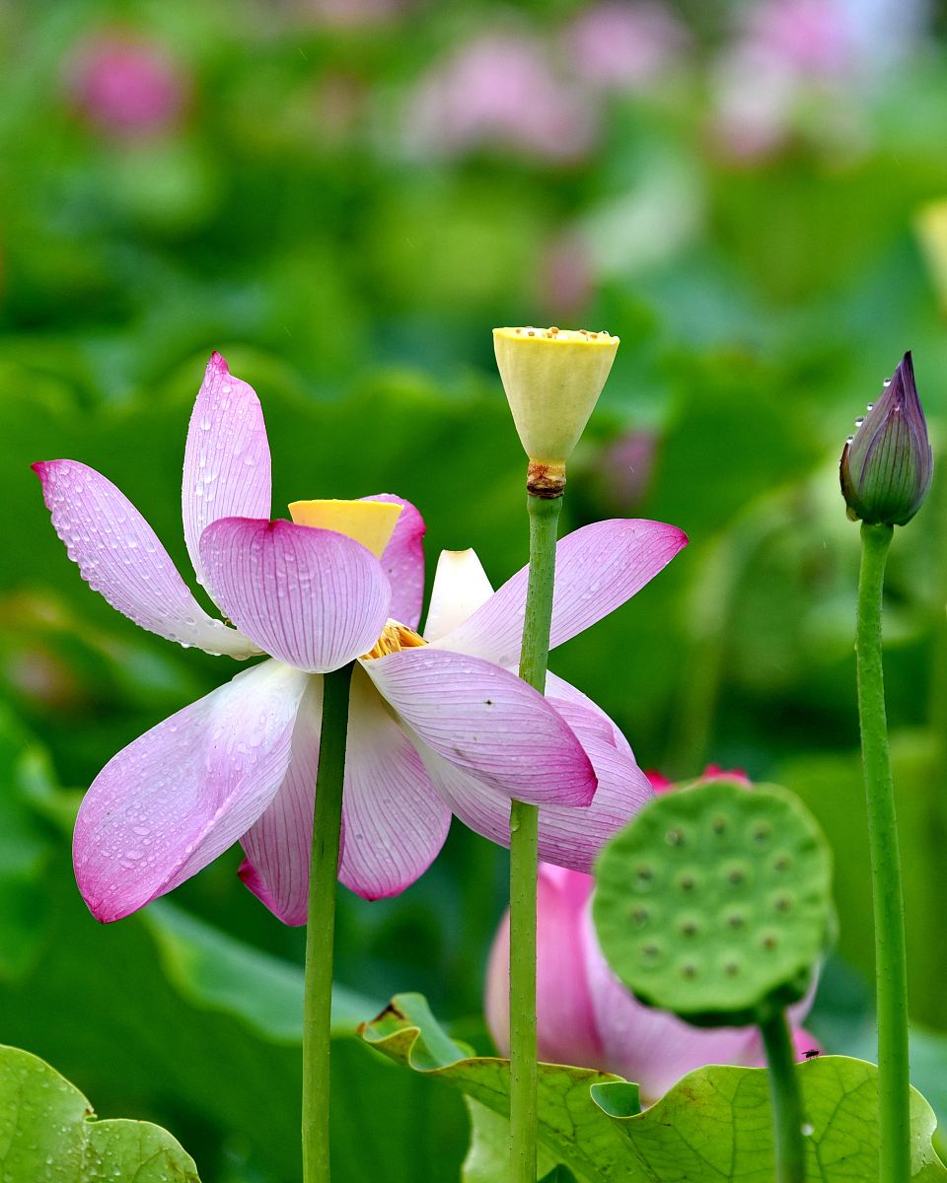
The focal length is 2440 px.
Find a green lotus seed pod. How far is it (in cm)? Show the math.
Pixel: (715, 901)
Edges: (656, 1006), (781, 791)
Span in pixels = √((781 - 656)² + (1006 - 791)²) = 249 px
True span ≈ 7.2 cm
Distance = focal length × true span / span in pixels = 2440 × 7.2 / 249 = 70.6 cm
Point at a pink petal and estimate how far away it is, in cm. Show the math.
Pixel: (184, 792)
Edges: (83, 895), (298, 673)
Span in pixels = √((298 - 83)² + (895 - 673)²) = 309 px
True span ≈ 10.3 cm
Distance = focal length × true span / span in pixels = 2440 × 10.3 / 309 = 81.3 cm
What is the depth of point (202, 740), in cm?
82.3
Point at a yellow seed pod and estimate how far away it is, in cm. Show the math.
Pixel: (551, 390)
Edges: (545, 495), (556, 329)
Span in pixels = √((556 - 545)² + (495 - 329)²) = 166 px
True span ≈ 5.2 cm
Distance = focal length × true span / span in pixels = 2440 × 5.2 / 166 = 76.4 cm
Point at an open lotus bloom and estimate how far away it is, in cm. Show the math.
Pixel: (303, 638)
Edges: (71, 557), (616, 741)
Span in pixels = √((616 - 71)² + (741 - 557)²) = 575 px
True span ≈ 19.4 cm
Distance = focal length × true span / span in pixels = 2440 × 19.4 / 575 = 82.3 cm
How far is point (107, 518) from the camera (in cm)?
84.1
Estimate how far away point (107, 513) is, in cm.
84.1
